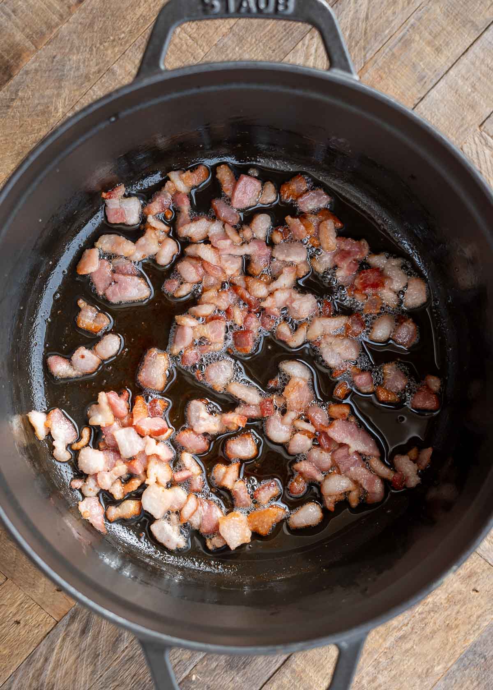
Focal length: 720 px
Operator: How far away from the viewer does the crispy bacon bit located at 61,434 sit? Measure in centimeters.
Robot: 34
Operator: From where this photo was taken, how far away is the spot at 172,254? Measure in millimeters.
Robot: 341
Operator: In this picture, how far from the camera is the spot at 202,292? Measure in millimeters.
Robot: 341
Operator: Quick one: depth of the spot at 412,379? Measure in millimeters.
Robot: 344
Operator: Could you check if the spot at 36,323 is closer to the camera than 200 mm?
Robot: No.
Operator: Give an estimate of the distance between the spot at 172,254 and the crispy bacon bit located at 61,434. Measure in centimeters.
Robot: 10
